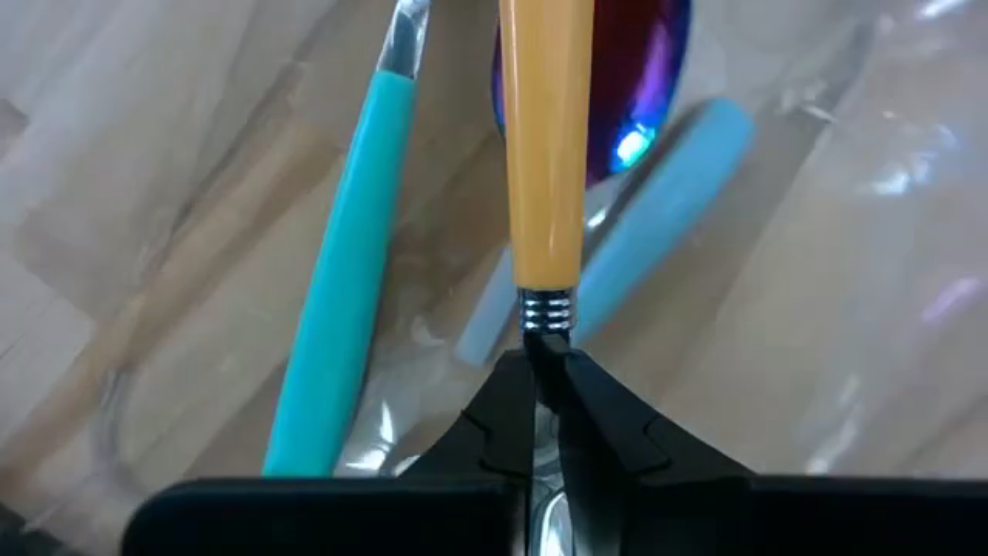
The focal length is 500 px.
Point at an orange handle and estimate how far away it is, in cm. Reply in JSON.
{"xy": [547, 25], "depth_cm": 8.9}
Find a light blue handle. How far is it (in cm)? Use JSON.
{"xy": [324, 377], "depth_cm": 13.2}
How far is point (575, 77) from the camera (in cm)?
9.1
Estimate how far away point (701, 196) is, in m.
0.133
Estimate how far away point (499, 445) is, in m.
0.065
